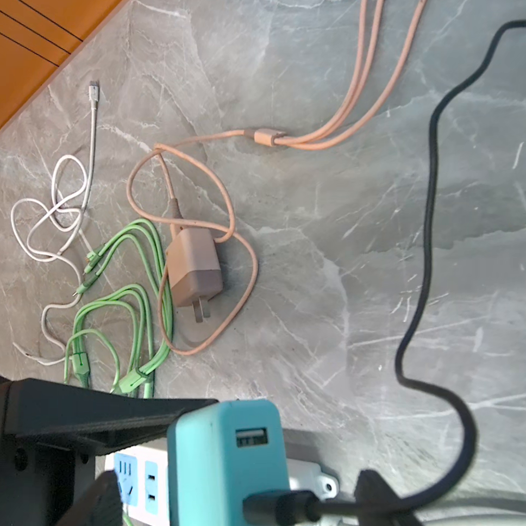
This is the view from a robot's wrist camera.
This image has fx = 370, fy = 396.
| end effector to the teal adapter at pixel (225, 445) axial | 1.7 cm |
